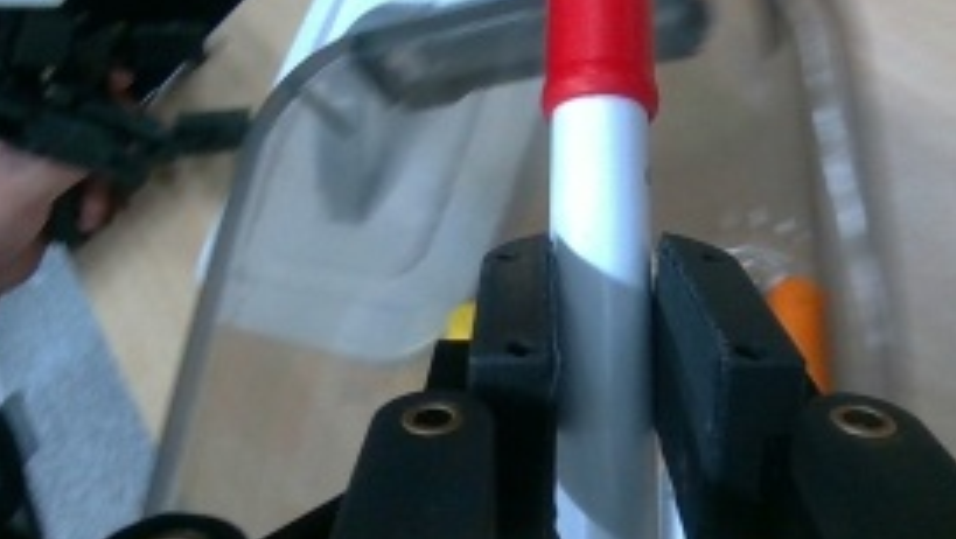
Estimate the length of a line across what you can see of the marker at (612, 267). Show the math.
Actual span ~ 1.2 cm
Endpoints: (558, 267), (649, 267)
Span in the image = 649 - 558 = 91 px
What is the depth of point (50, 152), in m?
0.383
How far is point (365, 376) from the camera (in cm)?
33.1
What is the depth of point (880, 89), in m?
0.282
